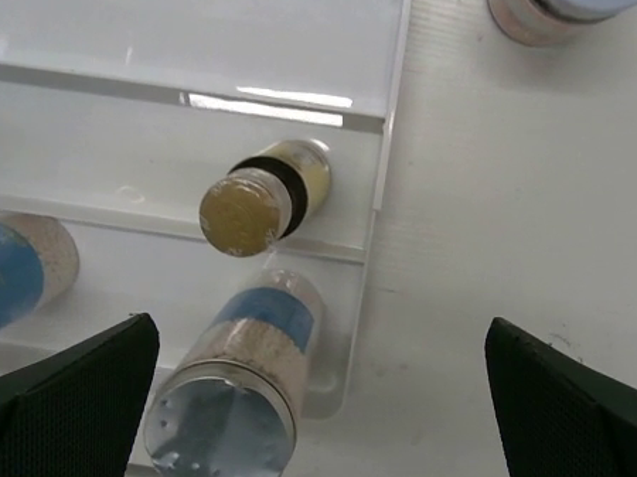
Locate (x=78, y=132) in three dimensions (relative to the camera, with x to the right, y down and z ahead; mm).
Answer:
(-145, -64, 346)

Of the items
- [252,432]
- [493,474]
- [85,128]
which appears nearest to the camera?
[252,432]

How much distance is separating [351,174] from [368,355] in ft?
0.390

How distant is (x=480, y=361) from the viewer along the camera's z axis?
354 millimetres

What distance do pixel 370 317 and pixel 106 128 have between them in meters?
0.200

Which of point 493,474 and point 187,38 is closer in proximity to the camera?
point 187,38

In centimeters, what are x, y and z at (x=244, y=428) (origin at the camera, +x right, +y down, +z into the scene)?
(-2.8, 7.2, 20.7)

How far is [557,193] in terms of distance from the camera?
330 mm

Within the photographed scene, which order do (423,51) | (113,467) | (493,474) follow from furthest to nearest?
(493,474), (423,51), (113,467)

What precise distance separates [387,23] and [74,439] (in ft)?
0.918

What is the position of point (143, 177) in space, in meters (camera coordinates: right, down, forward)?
(-0.107, -0.037, 0.347)

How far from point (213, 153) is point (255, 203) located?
163 mm

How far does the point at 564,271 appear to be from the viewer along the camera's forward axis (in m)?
0.338

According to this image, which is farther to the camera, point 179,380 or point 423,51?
point 423,51

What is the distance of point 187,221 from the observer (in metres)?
0.350

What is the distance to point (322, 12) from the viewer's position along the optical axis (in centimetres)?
32.0

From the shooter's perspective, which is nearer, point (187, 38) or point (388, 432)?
point (187, 38)

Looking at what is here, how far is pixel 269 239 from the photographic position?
0.193 meters

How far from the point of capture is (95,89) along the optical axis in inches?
13.37

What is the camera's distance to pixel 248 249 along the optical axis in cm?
19.3

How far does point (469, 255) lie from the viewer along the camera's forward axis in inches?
13.48

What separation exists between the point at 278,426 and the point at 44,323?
237 mm

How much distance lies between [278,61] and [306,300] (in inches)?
5.48
